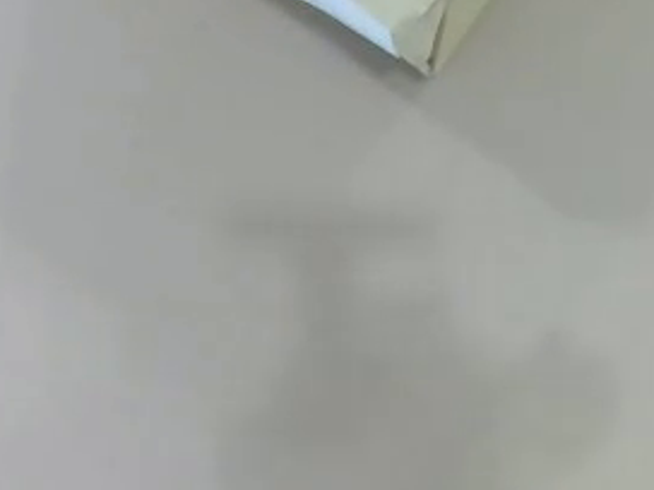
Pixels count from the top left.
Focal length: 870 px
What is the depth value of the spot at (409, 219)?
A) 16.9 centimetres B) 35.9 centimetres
B
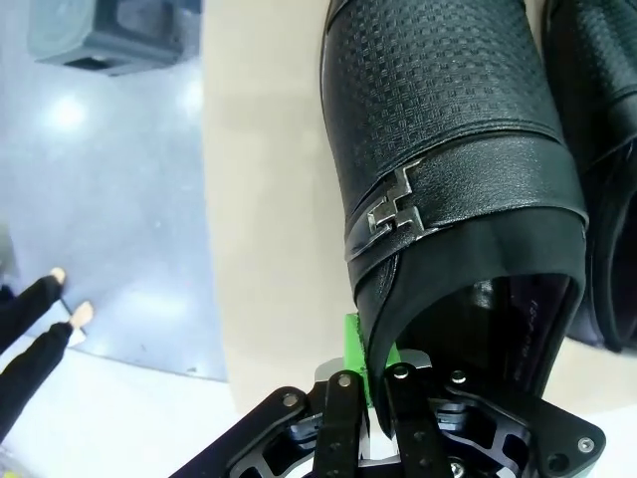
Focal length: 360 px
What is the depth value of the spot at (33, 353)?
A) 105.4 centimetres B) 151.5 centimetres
A
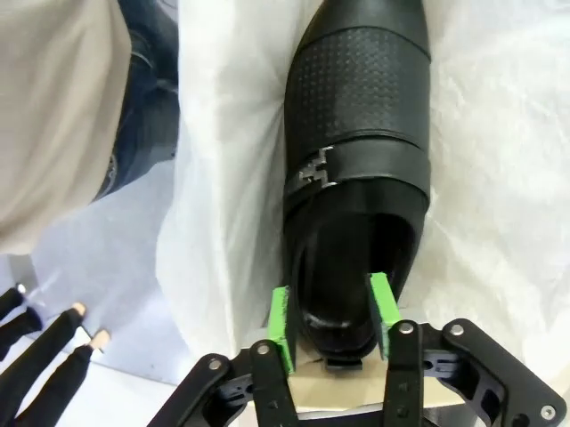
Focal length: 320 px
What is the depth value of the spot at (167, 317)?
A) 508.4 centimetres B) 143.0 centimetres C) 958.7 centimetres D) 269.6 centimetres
B
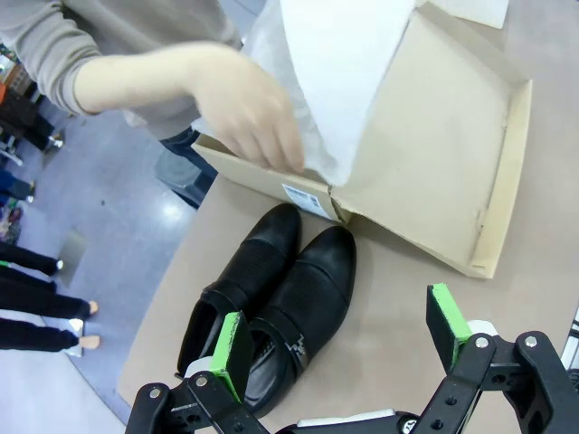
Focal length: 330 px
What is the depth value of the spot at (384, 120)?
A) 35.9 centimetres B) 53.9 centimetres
A
